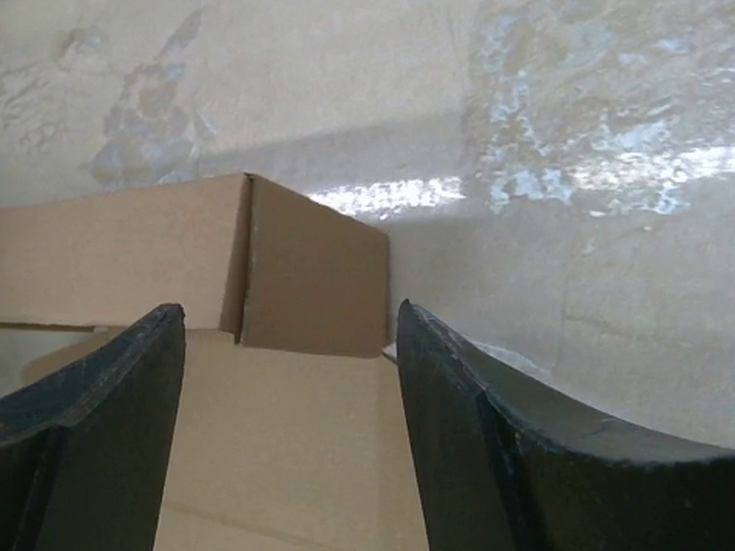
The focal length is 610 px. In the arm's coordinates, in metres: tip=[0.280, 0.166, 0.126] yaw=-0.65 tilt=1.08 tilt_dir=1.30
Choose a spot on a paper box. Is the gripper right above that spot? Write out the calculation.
Paper box: at (289, 507)
Where the gripper would land: (451, 307)
Offset right in the image ≈ -0.081 m
Offset up in the image ≈ -0.094 m
Image right, in the arm's axes = (cos(yaw), sin(yaw)) = (cos(-0.65), sin(-0.65)) = (0.796, -0.605)
Image up, in the arm's axes = (-sin(yaw), cos(yaw)) = (0.605, 0.796)
Move = offset right × image right + offset up × image up = -0.081 × (0.796, -0.605) + (-0.094) × (0.605, 0.796) = (-0.121, -0.026) m
Goal = tip + move = (0.280, 0.166) + (-0.121, -0.026) = (0.159, 0.140) m
Length of the move = √((-0.121)² + (-0.026)²) = 0.124 m
Lined up (within 0.02 m)? 0.124 ≥ 0.02, so no
